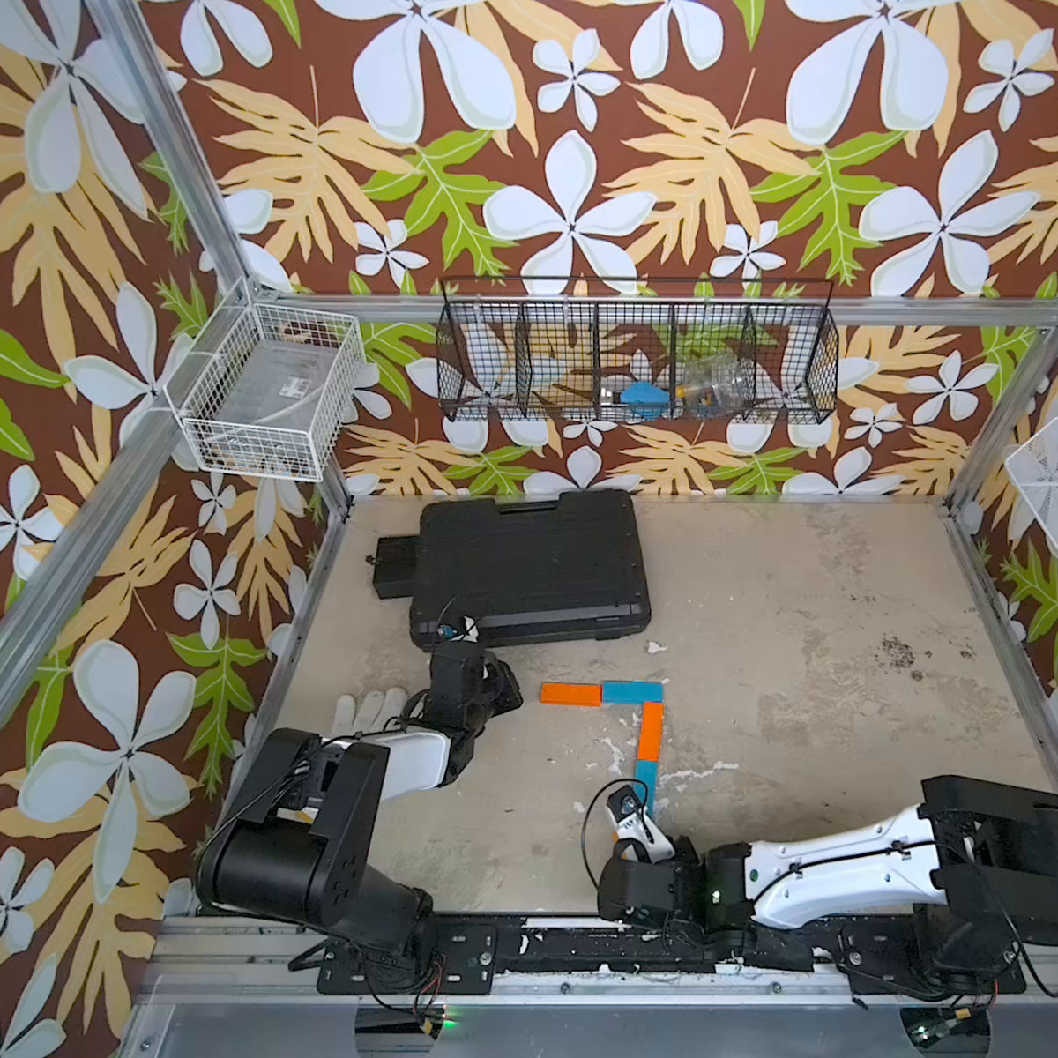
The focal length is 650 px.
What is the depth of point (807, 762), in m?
0.92
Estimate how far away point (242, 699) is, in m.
0.96
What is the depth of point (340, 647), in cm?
102.6
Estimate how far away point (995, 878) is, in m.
0.43
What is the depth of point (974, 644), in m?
1.04
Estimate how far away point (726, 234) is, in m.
0.89
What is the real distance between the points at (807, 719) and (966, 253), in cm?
69.9
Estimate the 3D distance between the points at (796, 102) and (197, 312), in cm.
80.2
